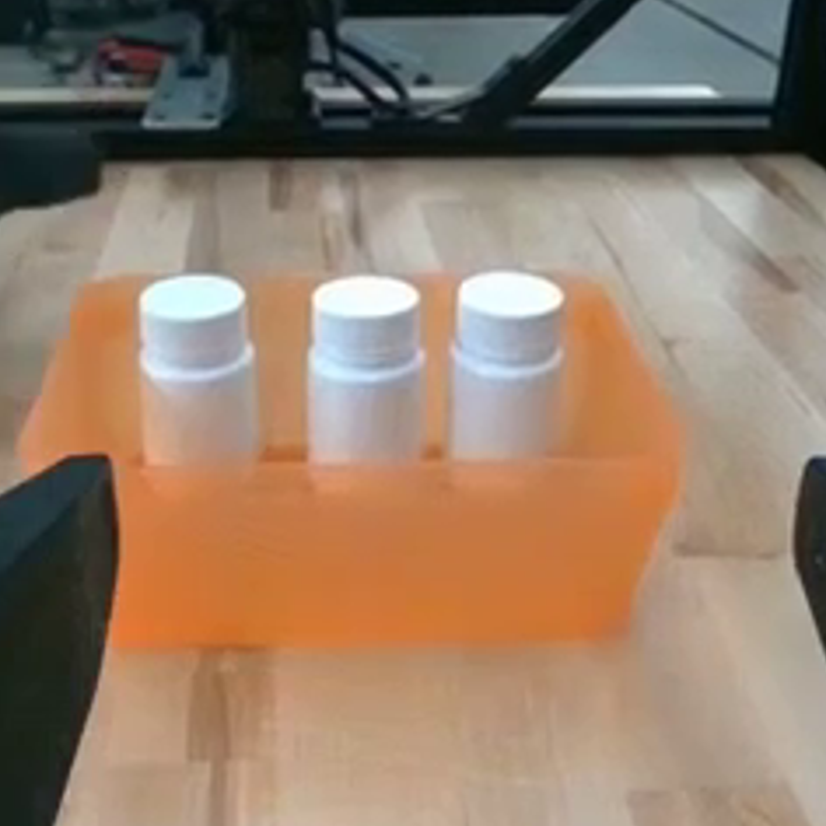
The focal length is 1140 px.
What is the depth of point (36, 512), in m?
0.09
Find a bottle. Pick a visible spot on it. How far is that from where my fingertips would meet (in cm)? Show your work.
Where the fingertips would meet: at (465, 506), depth ≈ 11.0 cm
Bottle: at (369, 362), depth ≈ 36.6 cm
Forward = object depth - fingertip depth = 36.6 - 11.0 = 25.6 cm
Right of the fingertips ≈ -0.7 cm
Down from the fingertips ≈ -0.2 cm
Straight-line distance = √(forward² + right² + down²) = √(25.6² + (-0.7)² + (-0.2)²) = 25.6 cm
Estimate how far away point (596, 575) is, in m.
0.34
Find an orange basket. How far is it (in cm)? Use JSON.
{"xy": [292, 554], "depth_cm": 32.7}
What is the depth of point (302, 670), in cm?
34.3
